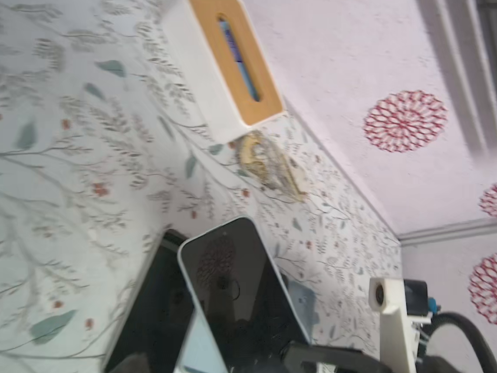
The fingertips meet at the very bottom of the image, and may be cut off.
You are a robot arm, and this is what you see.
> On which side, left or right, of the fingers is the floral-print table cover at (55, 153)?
Left, I think.
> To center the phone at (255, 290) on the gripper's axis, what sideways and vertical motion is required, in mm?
It's 32 millimetres to the left and 105 millimetres down in the gripper's frame.
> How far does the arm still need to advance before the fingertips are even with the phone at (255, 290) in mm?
152 millimetres from the fingertips.
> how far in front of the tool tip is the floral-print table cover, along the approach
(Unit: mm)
Around 188 millimetres to go.
